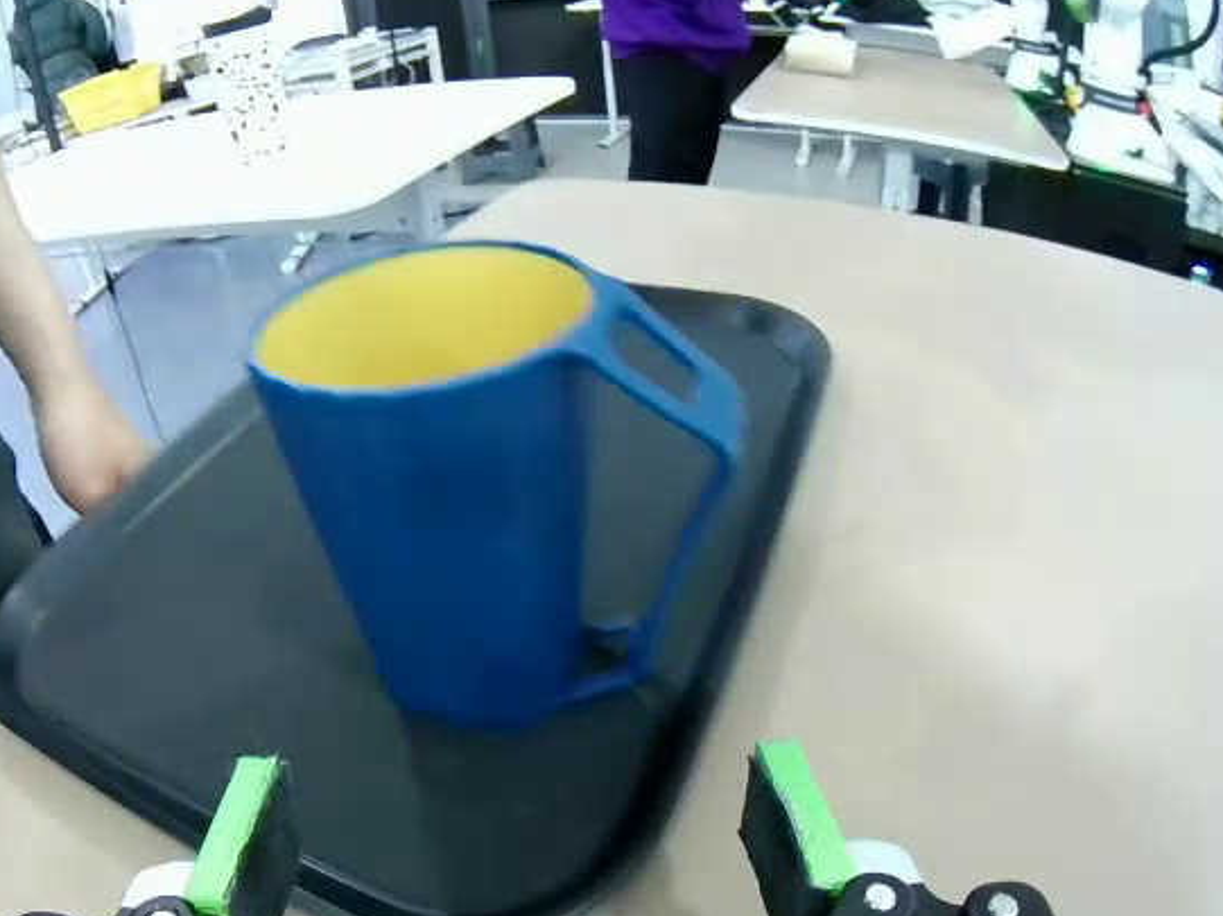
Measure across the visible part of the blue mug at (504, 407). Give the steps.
True size ≈ 13.1 cm
Edge pixels: (436, 246), (622, 685)
Apparent size = √((622 - 436)² + (685 - 246)²) = 477 px
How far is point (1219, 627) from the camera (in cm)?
21.6
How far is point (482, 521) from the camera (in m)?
0.17
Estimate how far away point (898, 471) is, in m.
0.30
